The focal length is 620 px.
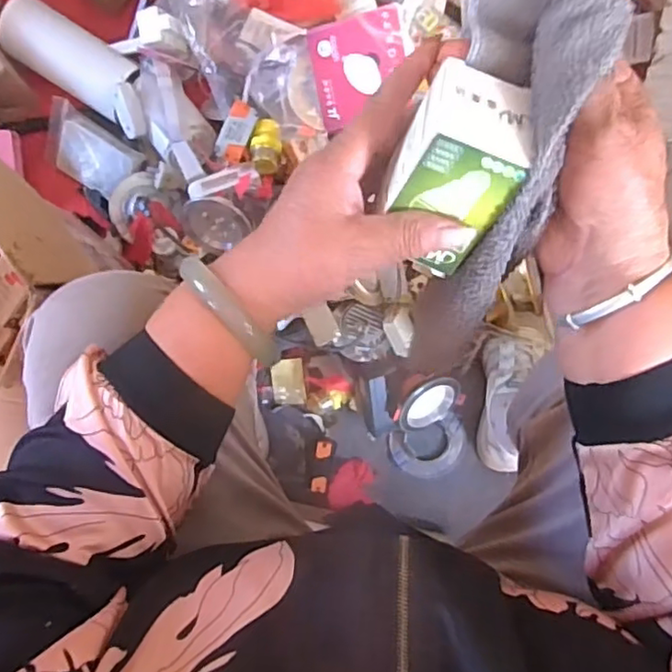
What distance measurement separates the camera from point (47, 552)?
29.8 cm

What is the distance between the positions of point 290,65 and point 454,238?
1.632 ft

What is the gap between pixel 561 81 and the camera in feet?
0.938

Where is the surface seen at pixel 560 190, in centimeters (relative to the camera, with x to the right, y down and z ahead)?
(10.6, -6.7, 31.0)

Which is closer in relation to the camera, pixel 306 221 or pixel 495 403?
pixel 306 221

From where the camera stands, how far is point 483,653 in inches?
9.32

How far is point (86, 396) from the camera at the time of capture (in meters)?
0.318

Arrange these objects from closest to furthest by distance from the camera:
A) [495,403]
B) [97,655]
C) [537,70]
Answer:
[97,655] → [537,70] → [495,403]

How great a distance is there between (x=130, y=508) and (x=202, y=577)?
0.054m

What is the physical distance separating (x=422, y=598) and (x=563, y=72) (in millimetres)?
238

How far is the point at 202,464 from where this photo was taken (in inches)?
13.40

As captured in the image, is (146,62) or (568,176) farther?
(146,62)

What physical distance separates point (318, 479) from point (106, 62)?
600mm

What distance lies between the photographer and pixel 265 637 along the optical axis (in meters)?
0.257

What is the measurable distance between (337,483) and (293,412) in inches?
4.48

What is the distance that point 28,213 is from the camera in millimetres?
536

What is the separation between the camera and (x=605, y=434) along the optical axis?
328 mm

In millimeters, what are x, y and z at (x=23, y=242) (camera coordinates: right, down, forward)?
(-251, -73, 489)

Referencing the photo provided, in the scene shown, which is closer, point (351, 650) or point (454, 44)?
point (351, 650)

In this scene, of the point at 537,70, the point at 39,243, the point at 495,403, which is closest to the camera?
the point at 537,70

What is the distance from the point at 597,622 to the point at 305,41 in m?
0.641

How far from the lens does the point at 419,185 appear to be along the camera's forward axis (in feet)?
0.984

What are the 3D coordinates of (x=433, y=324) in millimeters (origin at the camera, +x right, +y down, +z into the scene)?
(58, -5, 379)
